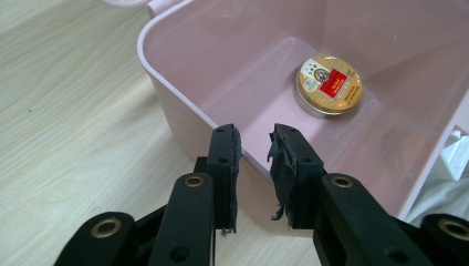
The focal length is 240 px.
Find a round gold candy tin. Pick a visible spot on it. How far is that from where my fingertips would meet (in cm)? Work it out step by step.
Where the fingertips would meet: pixel (254, 148), depth: about 11.4 cm
Round gold candy tin: pixel (327, 91), depth: about 25.2 cm
Ahead = object depth - fingertip depth = 25.2 - 11.4 = 13.8 cm
Right of the fingertips: about 8.9 cm
Down from the fingertips: about -5.1 cm
Total distance = sqrt(ahead^2 + right^2 + down^2) = sqrt(13.8^2 + 8.9^2 + (-5.1)^2) = 17.2 cm
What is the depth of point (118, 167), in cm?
22.5
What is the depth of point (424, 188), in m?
0.25
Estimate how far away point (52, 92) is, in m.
0.25
